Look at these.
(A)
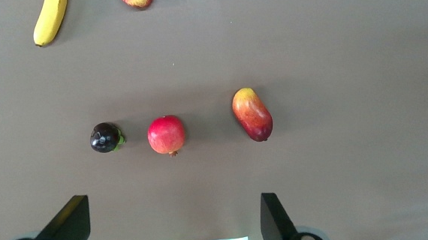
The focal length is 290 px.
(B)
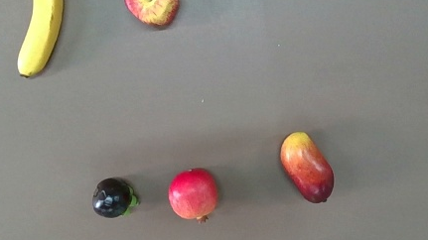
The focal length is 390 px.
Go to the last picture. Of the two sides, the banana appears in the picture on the left.
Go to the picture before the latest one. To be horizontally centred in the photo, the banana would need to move right.
